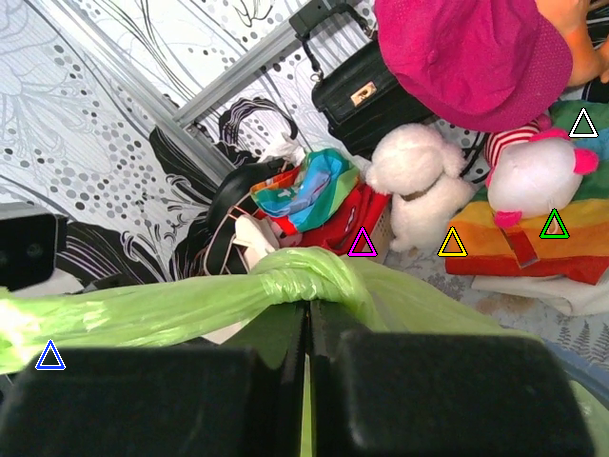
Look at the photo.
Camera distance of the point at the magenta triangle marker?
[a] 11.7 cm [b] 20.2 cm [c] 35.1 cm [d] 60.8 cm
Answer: d
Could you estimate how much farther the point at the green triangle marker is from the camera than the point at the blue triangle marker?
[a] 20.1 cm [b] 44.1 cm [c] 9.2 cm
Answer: b
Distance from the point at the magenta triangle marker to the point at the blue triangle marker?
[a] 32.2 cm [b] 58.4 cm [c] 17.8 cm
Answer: b
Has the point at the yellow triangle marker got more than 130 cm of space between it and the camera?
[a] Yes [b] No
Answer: b
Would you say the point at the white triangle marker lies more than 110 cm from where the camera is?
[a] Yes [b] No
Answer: b
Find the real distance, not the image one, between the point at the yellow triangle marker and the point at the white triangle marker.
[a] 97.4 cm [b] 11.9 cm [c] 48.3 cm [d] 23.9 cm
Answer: d
